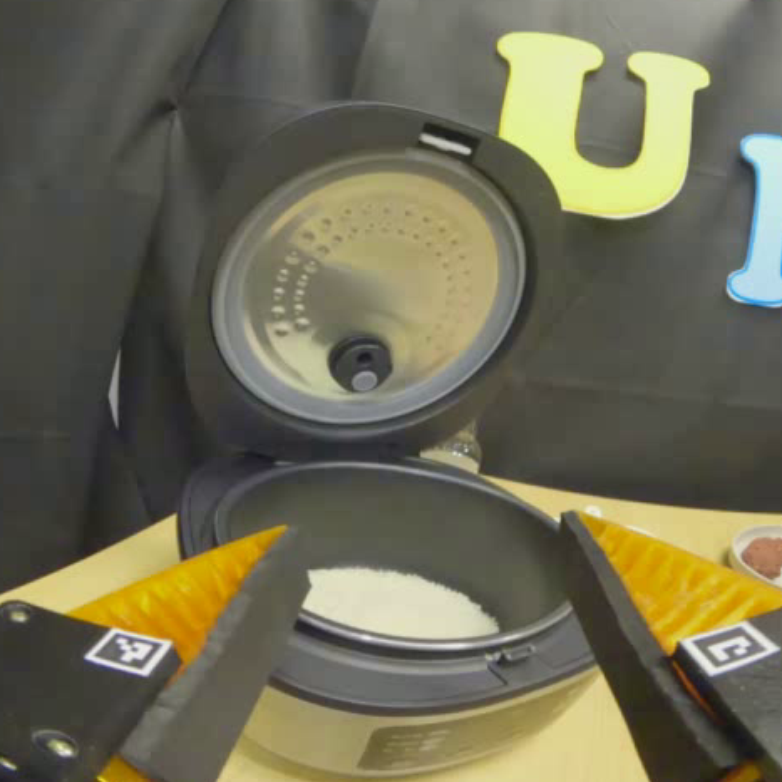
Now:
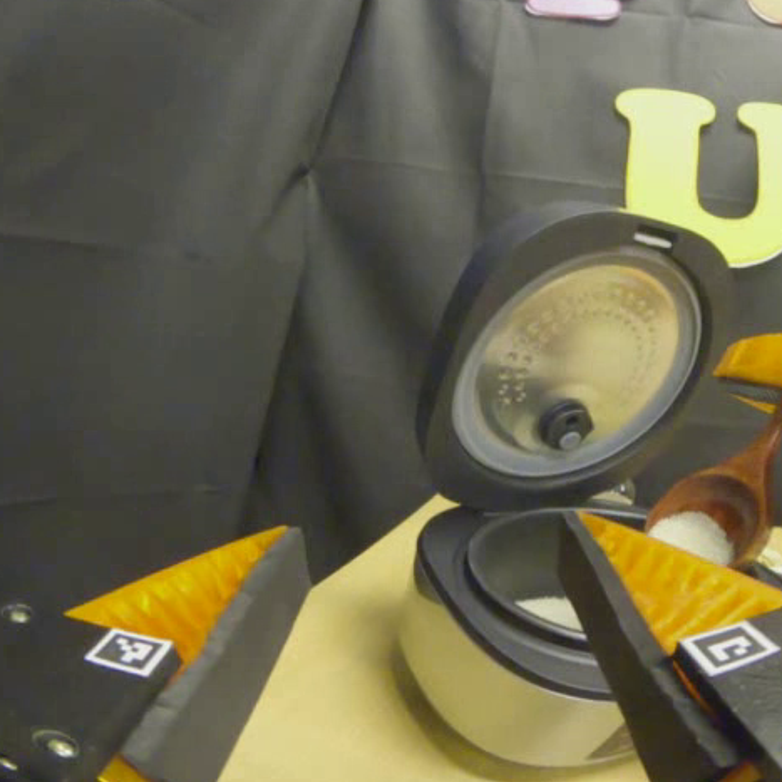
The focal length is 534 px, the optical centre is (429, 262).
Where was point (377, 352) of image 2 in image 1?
hidden
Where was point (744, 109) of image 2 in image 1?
[635, 58]
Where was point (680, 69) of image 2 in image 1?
[572, 16]
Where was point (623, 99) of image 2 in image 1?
[507, 42]
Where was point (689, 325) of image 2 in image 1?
[509, 257]
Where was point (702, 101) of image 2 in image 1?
[591, 47]
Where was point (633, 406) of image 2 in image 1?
[449, 349]
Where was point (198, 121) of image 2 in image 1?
[62, 54]
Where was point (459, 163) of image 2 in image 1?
[327, 102]
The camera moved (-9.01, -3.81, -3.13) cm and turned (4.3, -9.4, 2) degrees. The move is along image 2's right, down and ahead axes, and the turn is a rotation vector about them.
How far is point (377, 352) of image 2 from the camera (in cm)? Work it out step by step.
Same point in image 1: hidden, so can't triangulate
Estimated depth ≈ 87.7 cm
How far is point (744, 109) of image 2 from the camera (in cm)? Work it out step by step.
Same point in image 1: (635, 58)
Lens distortion: too large to triangulate
Estimated depth ≈ 78.8 cm
